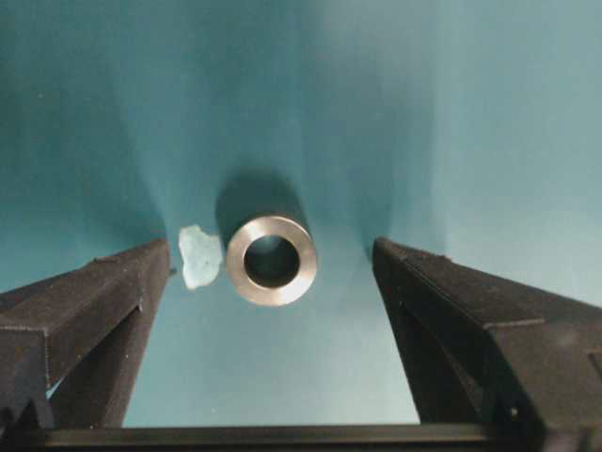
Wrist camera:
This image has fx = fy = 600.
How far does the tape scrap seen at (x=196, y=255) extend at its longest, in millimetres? 16
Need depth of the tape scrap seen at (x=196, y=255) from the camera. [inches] 6
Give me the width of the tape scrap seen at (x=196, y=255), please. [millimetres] 10
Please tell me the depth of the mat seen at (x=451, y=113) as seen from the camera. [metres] 0.14
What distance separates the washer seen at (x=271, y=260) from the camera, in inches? 6
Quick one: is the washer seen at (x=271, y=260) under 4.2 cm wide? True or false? True
